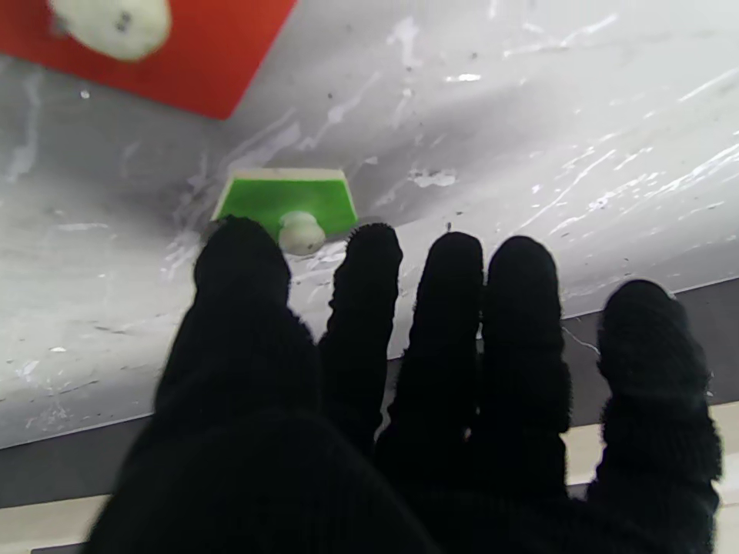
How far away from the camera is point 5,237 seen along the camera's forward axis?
0.114 m

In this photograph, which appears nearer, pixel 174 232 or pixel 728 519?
pixel 174 232

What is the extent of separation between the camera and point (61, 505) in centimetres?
41.1

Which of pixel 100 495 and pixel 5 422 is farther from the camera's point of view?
pixel 100 495

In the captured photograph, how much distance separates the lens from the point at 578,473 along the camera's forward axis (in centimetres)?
31.7

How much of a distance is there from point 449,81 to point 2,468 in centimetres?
57.8

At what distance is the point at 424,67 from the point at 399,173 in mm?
35

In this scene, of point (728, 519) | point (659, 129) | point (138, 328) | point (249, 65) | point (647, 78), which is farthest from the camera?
point (728, 519)

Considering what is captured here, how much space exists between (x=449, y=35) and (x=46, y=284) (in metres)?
0.148

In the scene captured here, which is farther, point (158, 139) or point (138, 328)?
point (138, 328)

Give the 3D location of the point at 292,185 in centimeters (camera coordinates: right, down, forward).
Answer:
(-2.0, -2.4, 11.0)

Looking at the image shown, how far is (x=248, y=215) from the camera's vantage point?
0.119 m

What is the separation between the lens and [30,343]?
0.193m

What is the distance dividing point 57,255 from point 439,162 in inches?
4.57

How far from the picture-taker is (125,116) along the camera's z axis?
0.085 meters

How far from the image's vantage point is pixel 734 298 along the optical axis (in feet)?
1.007

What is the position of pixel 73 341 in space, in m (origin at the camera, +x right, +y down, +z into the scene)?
(-0.140, 0.030, 0.200)

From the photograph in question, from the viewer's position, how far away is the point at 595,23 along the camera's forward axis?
82 millimetres

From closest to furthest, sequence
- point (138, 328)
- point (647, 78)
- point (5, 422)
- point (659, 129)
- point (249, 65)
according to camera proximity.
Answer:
point (249, 65)
point (647, 78)
point (659, 129)
point (138, 328)
point (5, 422)

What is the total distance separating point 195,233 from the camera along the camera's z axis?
0.421 feet

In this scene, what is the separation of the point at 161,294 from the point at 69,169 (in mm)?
78

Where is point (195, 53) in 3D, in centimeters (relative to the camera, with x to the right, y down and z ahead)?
(-3.0, -3.8, 7.2)

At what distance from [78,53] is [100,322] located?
14.4 cm
